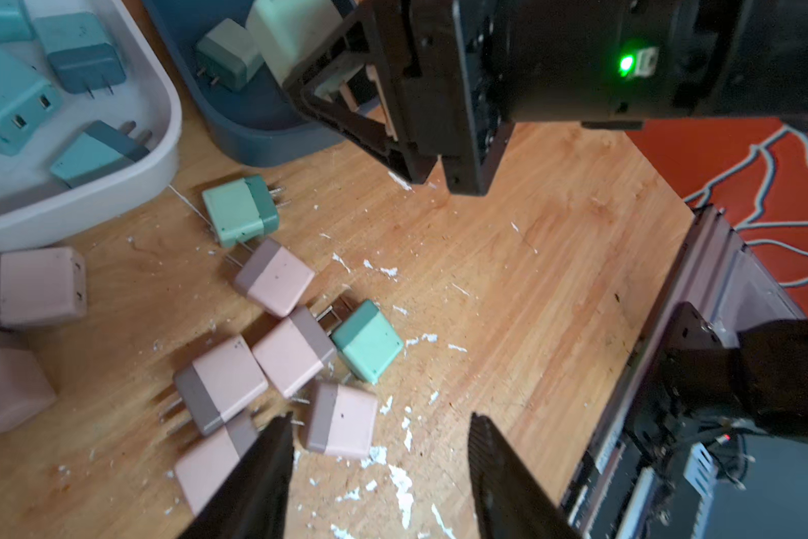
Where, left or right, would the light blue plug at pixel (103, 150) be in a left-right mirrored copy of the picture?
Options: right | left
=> right
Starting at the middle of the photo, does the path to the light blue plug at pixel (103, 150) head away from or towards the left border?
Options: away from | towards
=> towards
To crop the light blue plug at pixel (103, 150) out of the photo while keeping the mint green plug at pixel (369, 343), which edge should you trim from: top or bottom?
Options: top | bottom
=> top
